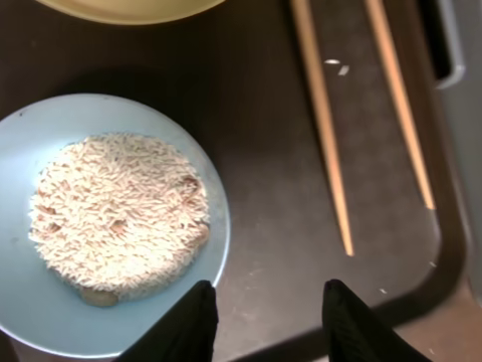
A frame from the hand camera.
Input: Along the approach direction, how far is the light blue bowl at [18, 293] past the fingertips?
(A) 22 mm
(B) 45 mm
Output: B
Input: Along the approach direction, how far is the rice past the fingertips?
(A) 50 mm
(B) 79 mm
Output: B
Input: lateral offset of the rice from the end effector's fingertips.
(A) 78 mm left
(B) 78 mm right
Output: A
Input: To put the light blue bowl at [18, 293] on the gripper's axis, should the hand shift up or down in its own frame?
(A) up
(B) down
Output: B
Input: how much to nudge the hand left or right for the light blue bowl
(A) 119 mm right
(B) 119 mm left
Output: B
